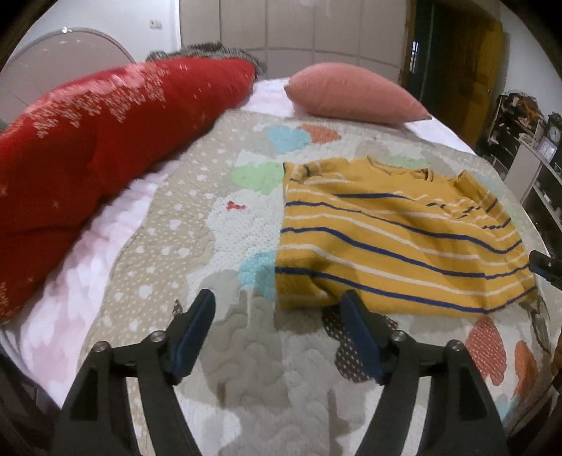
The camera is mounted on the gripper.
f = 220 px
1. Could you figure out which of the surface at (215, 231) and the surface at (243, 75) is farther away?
The surface at (243, 75).
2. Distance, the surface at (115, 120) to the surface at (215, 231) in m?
0.240 meters.
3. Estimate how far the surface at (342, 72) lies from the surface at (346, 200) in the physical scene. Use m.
0.465 meters.
